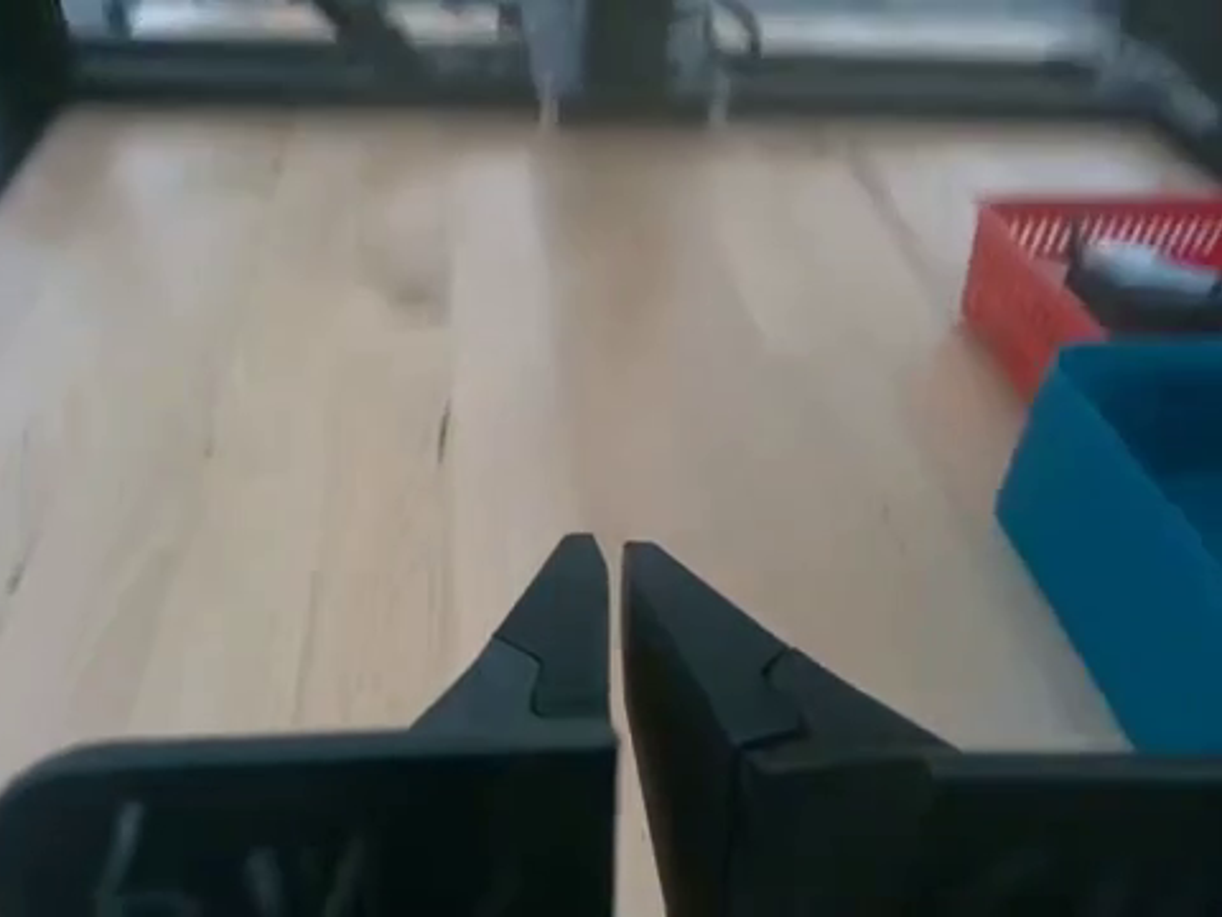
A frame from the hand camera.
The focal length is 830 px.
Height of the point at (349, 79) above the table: 1.8cm.
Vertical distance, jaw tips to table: 13.9cm.
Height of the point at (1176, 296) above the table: 4.7cm.
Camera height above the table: 22.9cm.
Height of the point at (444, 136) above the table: 0.0cm.
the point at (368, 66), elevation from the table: 2.5cm.
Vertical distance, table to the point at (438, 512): 0.0cm.
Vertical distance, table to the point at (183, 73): 1.8cm.
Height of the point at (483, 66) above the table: 2.4cm.
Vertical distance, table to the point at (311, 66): 2.1cm.
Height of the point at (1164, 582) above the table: 5.4cm.
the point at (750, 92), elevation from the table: 1.6cm.
